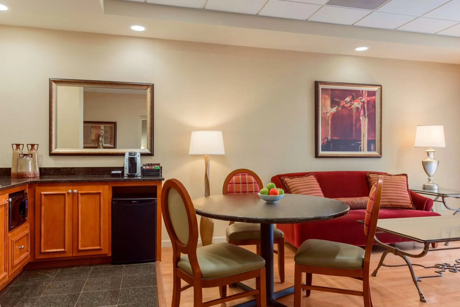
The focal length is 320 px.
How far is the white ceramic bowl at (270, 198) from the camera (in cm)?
233.4
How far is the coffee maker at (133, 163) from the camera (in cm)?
348.8
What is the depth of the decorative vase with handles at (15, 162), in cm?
329.3
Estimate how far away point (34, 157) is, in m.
3.377
